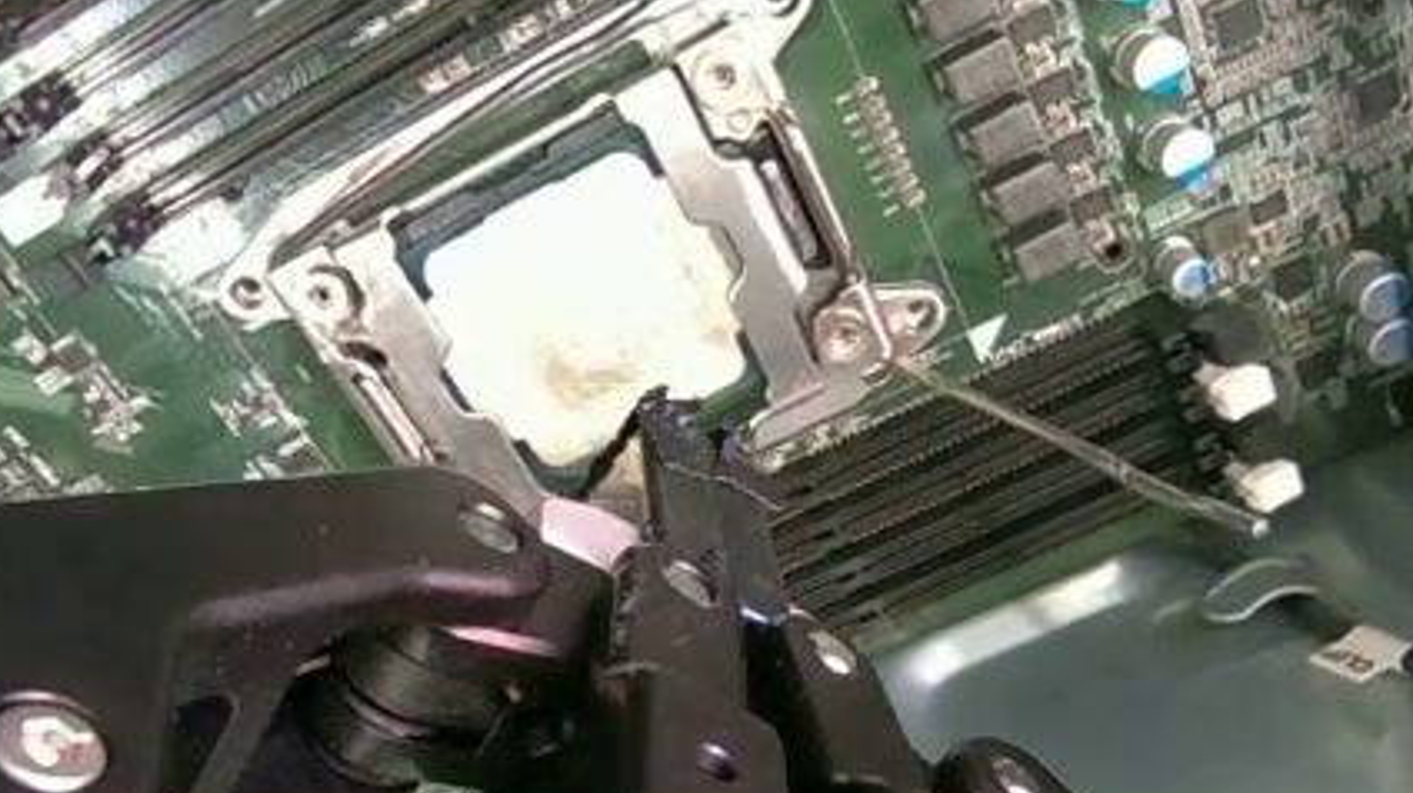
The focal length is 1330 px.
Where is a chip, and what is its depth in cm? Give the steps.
Pixel: (574, 311)
Endpoints: (453, 378), (715, 247)
Size in pixels = √((715 - 453)² + (378 - 247)²) = 293 px
True size ≈ 4.6 cm
Depth = focal length × true size / size in pixels = 1330 × 4.6 / 293 = 20.9 cm
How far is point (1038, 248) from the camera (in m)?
0.205
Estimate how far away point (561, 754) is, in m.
0.104
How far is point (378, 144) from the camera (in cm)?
19.9
